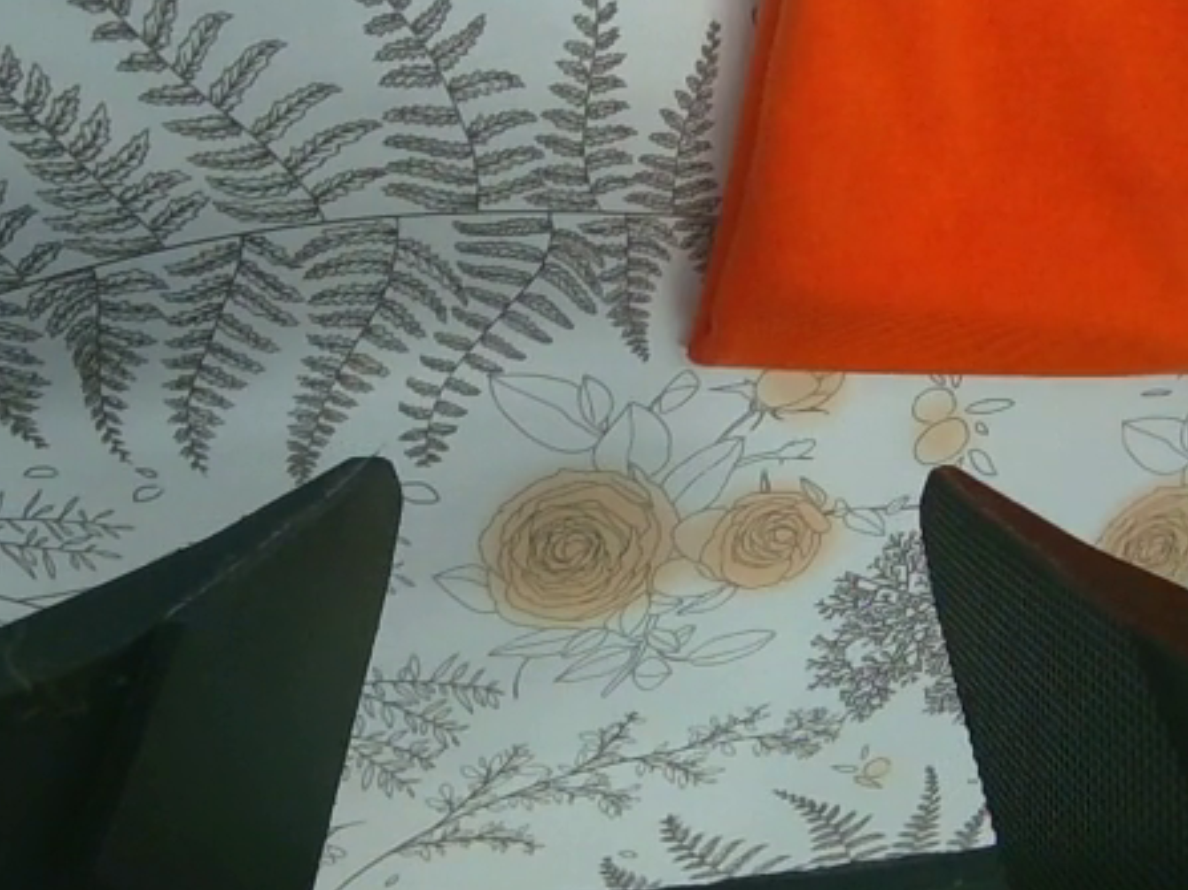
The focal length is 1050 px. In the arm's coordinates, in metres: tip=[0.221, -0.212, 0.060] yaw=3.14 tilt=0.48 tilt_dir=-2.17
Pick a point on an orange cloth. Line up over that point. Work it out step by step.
Orange cloth: pixel (1144, 62)
Spot straight below the gripper: (580, 347)
Error right in the image: about 0.094 m
Error up in the image: about 0.049 m
Image right, in the arm's axes = (cos(yaw), sin(yaw)) = (cos(3.14), sin(3.14)) = (-1.000, 0.002)
Image up, in the arm's axes = (-sin(yaw), cos(yaw)) = (-0.002, -1.000)
Move = error right * image right + error up * image up = 0.094 * (-1.000, 0.002) + 0.049 * (-0.002, -1.000) = (-0.094, -0.049) m
New position = tip + move = (0.221, -0.212) + (-0.094, -0.049) = (0.127, -0.261) m
Distance to move = sqrt((-0.094)^2 + (-0.049)^2) = 0.106 m
Lined up already (within 0.02 m)? 0.106 >= 0.02, so no
